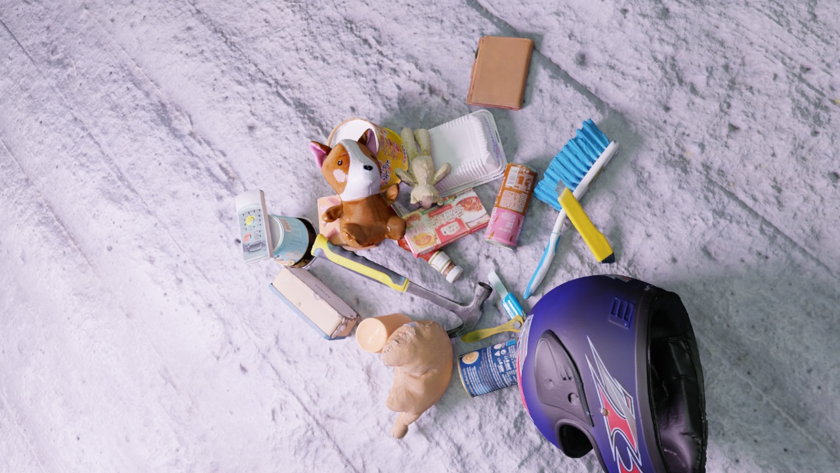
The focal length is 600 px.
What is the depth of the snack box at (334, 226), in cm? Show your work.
Edge pixels: (319, 198), (359, 250)
Physical size parallel to the image plane ≈ 12.5 cm
Size in pixels = √((359 − 319)² + (250 − 198)²) = 66 px
Distance = focal length × physical size / size in pixels = 600 × 12.5 / 66 = 113.6 cm
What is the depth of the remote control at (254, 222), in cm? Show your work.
Edge pixels: (248, 190), (259, 260)
Physical size parallel to the image plane ≈ 13.0 cm
Size in pixels = √((259 − 248)² + (260 − 190)²) = 71 px
Distance = focal length × physical size / size in pixels = 600 × 13.0 / 71 = 109.9 cm
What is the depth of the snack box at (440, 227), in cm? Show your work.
Edge pixels: (404, 239), (484, 207)
Physical size parallel to the image plane ≈ 15.5 cm
Size in pixels = √((484 − 404)² + (239 − 207)²) = 86 px
Distance = focal length × physical size / size in pixels = 600 × 15.5 / 86 = 108.1 cm
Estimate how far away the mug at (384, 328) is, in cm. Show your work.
Edge pixels: (400, 313), (363, 350)
Physical size parallel to the image plane ≈ 9.2 cm
Size in pixels = √((400 − 363)² + (350 − 313)²) = 52 px
Distance = focal length × physical size / size in pixels = 600 × 9.2 / 52 = 106.2 cm
